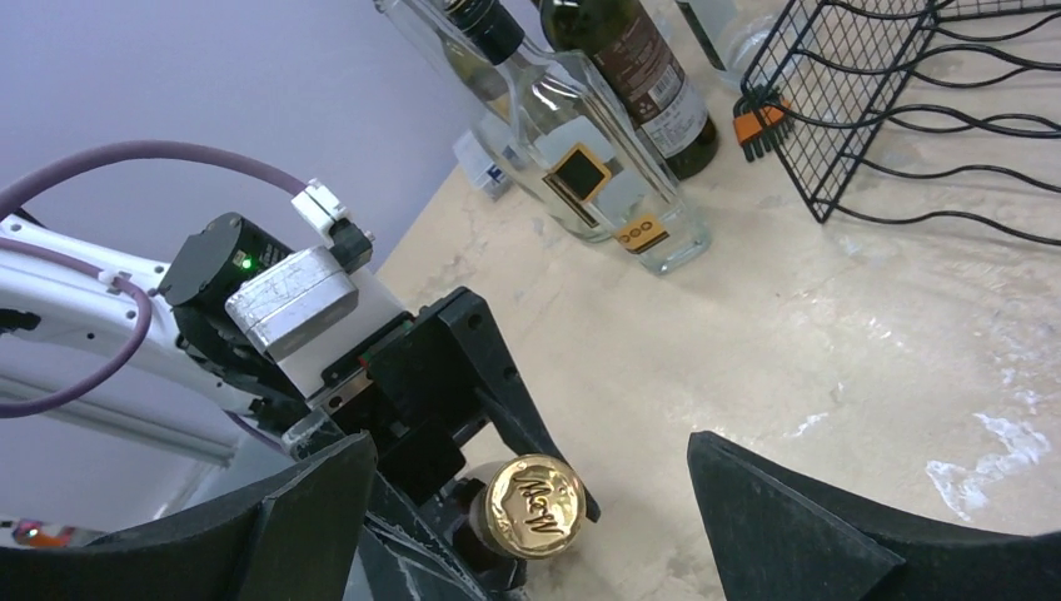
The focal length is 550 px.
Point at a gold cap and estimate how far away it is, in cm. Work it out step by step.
Location: (536, 493)
Edges: (534, 455), (534, 559)
Size in pixels = 559 - 455 = 104 px
Real size ≈ 3.2 cm
Depth = focal length · real size / size in pixels = 550 · 3.2 / 104 = 16.9 cm
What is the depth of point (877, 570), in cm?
6.5
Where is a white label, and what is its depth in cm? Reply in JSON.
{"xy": [676, 125], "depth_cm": 47.3}
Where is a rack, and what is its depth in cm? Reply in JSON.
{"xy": [856, 53], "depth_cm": 46.4}
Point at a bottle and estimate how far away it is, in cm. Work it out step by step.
Location: (568, 122)
Edges: (531, 158), (615, 98)
Size in pixels = √((615 - 531)² + (158 - 98)²) = 103 px
Real size ≈ 7.2 cm
Depth = focal length · real size / size in pixels = 550 · 7.2 / 103 = 38.4 cm
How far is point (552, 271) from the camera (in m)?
0.589
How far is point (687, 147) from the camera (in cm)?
49.1
